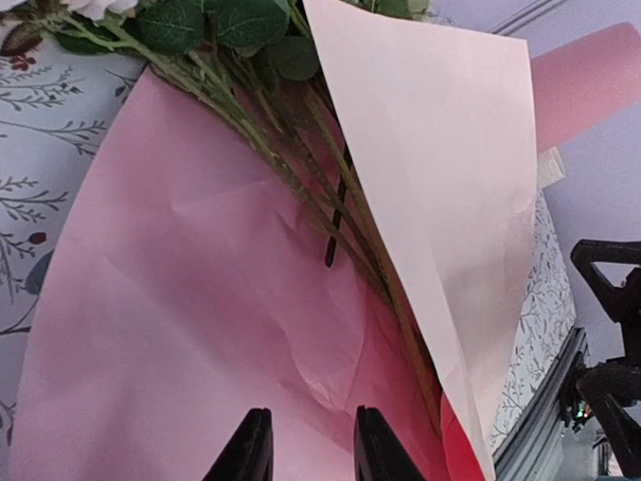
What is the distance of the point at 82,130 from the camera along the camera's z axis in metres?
0.15

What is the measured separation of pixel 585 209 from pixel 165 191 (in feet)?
2.71

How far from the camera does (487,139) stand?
20.4cm

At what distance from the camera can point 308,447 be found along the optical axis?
0.15 meters

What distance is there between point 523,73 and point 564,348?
532 millimetres

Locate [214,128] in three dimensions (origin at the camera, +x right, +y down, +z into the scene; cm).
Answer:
(-6.1, -6.4, 19.4)

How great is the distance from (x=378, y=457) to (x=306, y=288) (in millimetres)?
145

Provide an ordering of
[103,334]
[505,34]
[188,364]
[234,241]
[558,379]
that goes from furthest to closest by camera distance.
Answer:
1. [505,34]
2. [558,379]
3. [234,241]
4. [188,364]
5. [103,334]

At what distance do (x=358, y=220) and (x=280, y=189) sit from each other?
2.10 inches

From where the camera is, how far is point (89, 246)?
0.366ft

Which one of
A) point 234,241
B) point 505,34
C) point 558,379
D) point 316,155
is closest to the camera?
point 234,241

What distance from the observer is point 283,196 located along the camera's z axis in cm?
21.4

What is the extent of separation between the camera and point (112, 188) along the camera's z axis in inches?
5.10

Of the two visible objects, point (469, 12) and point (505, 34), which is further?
point (505, 34)

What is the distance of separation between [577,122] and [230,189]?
1.320 feet

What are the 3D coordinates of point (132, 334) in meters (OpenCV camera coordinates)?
(-0.067, 0.034, 0.115)

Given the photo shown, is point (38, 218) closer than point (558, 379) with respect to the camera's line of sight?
Yes

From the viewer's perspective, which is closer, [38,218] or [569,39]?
[38,218]

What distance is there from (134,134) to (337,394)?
0.18 m

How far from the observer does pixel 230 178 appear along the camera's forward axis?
19.6 centimetres

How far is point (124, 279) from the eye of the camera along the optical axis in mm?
121

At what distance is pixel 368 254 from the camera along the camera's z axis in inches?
9.00

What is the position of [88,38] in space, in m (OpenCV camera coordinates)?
(-0.122, -0.107, 0.143)
